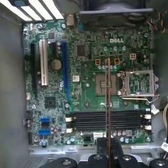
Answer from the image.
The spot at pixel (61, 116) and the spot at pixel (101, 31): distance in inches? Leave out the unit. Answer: 7.2
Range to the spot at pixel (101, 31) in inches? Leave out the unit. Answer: 14.6
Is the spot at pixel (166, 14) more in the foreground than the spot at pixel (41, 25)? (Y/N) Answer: Y
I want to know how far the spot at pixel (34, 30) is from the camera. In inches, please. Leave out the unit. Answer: 15.0
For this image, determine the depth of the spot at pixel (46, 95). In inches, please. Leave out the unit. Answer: 15.1
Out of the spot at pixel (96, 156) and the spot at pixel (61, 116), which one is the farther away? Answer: spot at pixel (61, 116)
